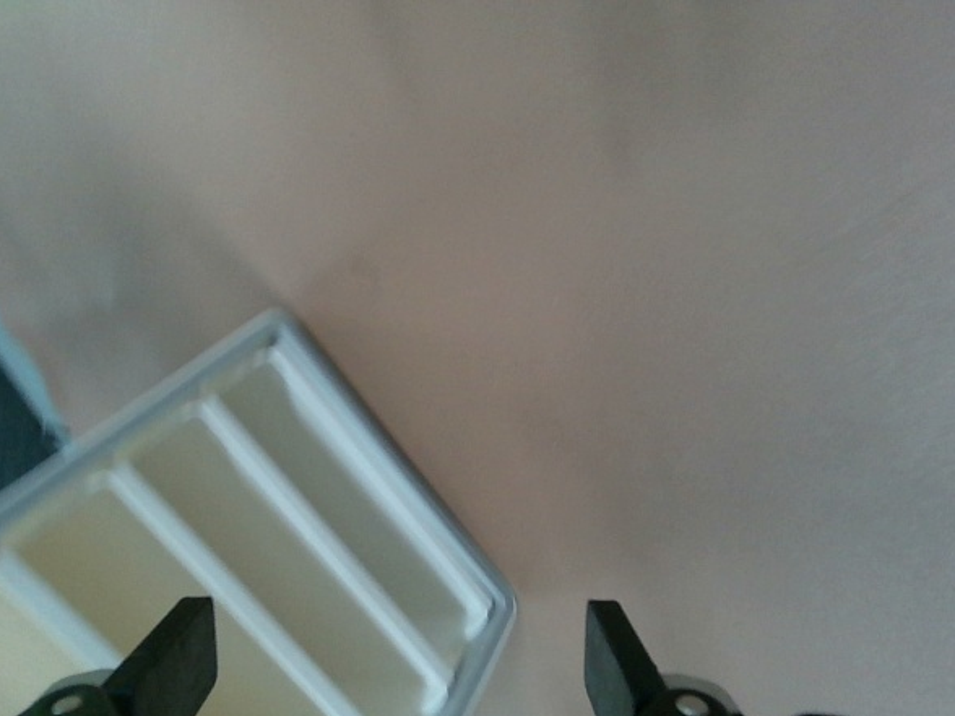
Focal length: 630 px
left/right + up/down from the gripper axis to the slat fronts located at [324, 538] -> 2.5 inches to the left, 1.9 inches down.
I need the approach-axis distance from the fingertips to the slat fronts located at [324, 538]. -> About 9.2 inches.
